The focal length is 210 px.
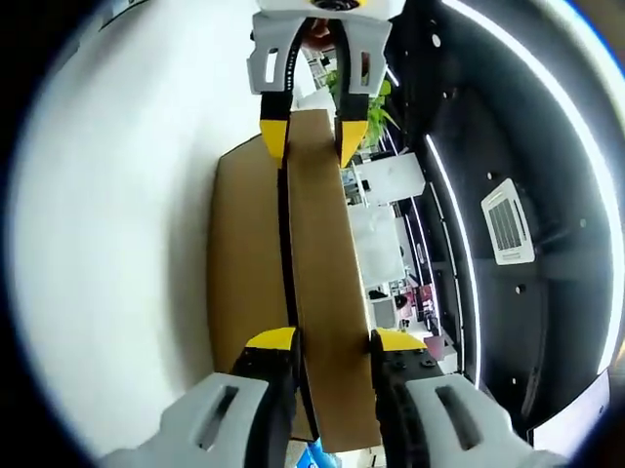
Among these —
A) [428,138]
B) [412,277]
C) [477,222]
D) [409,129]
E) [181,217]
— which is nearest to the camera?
[181,217]

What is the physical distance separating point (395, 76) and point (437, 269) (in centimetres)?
528.1

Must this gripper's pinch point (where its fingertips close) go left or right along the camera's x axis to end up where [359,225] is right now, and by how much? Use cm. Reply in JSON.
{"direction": "right", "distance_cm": 17.7}

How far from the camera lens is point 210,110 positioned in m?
0.199

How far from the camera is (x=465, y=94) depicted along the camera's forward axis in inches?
72.39

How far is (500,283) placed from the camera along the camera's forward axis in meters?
2.299

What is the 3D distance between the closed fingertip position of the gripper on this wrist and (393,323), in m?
2.529

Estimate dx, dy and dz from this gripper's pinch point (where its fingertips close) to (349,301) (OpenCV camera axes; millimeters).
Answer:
(0, -21, -20)

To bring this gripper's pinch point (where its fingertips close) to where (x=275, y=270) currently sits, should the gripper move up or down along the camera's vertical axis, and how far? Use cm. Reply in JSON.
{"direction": "up", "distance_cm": 3.4}

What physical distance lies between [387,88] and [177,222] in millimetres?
705

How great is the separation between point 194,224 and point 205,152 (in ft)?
0.296

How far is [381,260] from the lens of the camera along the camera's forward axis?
1137 mm

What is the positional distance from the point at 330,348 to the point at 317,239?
0.064 meters

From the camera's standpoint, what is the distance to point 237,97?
0.266 m

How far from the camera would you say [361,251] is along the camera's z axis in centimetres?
114.8

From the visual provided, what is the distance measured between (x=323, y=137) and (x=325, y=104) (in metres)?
0.573

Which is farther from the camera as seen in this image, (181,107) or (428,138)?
(428,138)

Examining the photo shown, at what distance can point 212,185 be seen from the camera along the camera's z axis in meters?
0.197

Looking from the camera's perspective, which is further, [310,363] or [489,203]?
[489,203]

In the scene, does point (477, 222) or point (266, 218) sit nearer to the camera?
point (266, 218)

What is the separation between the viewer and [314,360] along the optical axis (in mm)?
96

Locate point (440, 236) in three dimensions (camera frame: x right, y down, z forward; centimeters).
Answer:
(303.8, -5.7, 492.8)

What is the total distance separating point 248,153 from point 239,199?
58 millimetres

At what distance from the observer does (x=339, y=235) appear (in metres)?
0.123

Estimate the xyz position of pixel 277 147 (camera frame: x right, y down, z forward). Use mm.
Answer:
(-38, -70, 144)

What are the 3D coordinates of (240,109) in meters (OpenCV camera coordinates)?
(-0.145, -0.217, 0.273)

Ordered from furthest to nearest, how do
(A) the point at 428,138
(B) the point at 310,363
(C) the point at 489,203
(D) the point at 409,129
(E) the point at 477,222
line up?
(D) the point at 409,129 → (A) the point at 428,138 → (E) the point at 477,222 → (C) the point at 489,203 → (B) the point at 310,363
